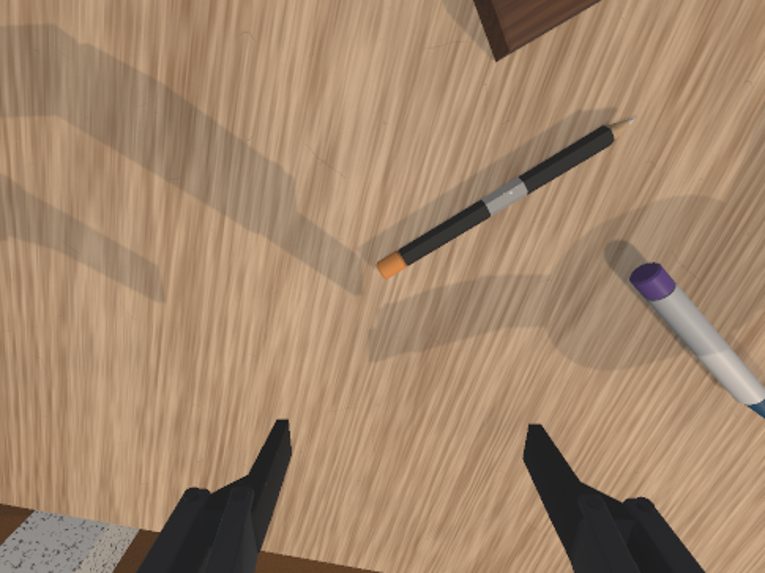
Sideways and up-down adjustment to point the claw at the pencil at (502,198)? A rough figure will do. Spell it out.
right by four centimetres, then up by nine centimetres
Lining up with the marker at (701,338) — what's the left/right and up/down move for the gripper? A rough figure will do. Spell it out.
right by fifteen centimetres, then up by two centimetres
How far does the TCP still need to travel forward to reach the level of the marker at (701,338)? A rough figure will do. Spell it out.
five centimetres
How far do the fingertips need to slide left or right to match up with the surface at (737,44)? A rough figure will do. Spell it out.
right by fourteen centimetres
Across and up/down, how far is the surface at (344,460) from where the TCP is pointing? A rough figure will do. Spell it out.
left by three centimetres, then down by six centimetres
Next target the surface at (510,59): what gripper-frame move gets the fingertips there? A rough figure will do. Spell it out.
right by four centimetres, then up by fifteen centimetres, then forward by six centimetres
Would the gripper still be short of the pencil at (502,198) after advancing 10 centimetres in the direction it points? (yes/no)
no
